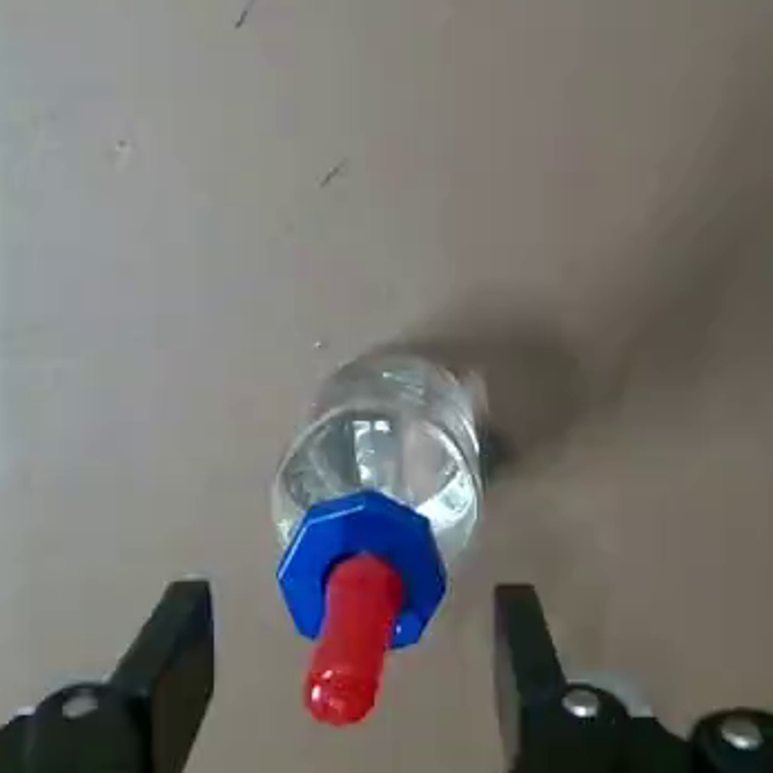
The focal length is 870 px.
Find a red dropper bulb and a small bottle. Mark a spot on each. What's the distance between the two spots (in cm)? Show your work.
Red dropper bulb: pixel (364, 586), depth ≈ 17.2 cm
Small bottle: pixel (379, 480), depth ≈ 20.6 cm
Gap across the image ≈ 1.5 cm
Depth gap = 20.6 − 17.2 = 3.4 cm
Distance = √(gap across the image² + depth gap²) = √(1.5² + 3.4²) = 3.7 cm
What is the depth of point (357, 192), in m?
0.273
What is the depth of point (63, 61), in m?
0.269
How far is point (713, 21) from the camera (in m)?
0.259
